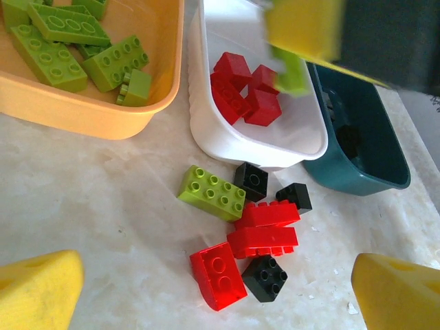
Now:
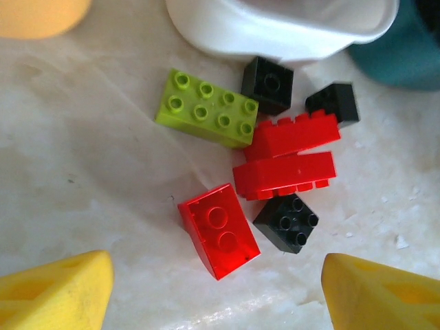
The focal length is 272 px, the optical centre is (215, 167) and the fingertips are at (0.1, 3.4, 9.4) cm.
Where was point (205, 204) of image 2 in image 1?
[211, 255]
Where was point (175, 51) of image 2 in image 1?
[192, 154]
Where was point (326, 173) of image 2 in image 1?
[291, 242]
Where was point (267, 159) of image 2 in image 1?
[251, 227]
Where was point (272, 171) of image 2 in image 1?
[255, 235]
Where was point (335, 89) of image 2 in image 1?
[295, 186]
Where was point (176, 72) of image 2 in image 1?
[196, 167]
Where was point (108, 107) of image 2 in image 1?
[149, 185]
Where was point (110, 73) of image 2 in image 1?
[152, 164]
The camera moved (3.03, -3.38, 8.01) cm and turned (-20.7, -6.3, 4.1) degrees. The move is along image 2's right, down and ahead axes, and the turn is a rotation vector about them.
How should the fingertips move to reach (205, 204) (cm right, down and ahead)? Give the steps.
Same point in image 1: (211, 255)
Lens distortion: small
Corrected for the turn = (211, 255) rotated by (20.7, 6.3, -4.1) degrees = (243, 153)
Parallax in y = 153 - 204 = -51 px
Pixels from centre = 153 - 167 = -14 px
Depth = (focal length × move down - pixels from centre × move ahead) / parallax = (272 × (-3.38) - (-14) × 8.01) / (-51) = (-919.36 - (-112.14)) / (-51) = -807.22 / (-51) = 15.8 cm
Right of the camera = (x - centre x) × depth / focal length = (205 - 215) × 15.8 / 272 = -0.6 cm
Down from the camera = (y - centre y) × depth / focal length = (204 - 167) × 15.8 / 272 = 2.1 cm
From the fingertips = (right, down, depth) - fingertips = (-0.6, 2.1, 15.8) - (0.1, 3.4, 9.4) = (-0.7, -1.3, 6.4) cm
Between the fingers? no
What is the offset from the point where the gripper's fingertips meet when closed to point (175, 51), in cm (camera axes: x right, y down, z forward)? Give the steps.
Same point in image 1: (192, 154)
Lens distortion: small
Corrected for the turn = (192, 154) rotated by (20.7, 6.3, -4.1) degrees = (217, 50)
Parallax in x = 217 - 175 = 42 px
Pixels from centre = 217 - 215 = 2 px
Depth = (focal length × move right - pixels from centre × move ahead) / parallax = (272 × 3.03 - 2 × 8.01) / 42 = (824.16 - 16.02) / 42 = 808.14 / 42 = 19.2 cm
Right of the camera = (x - centre x) × depth / focal length = (175 - 215) × 19.2 / 272 = -2.8 cm
Down from the camera = (y - centre y) × depth / focal length = (51 - 167) × 19.2 / 272 = -8.2 cm
From the fingertips = (right, down, depth) - fingertips = (-2.8, -8.2, 19.2) - (0.1, 3.4, 9.4) = (-2.9, -11.6, 9.8) cm
Between the fingers? no
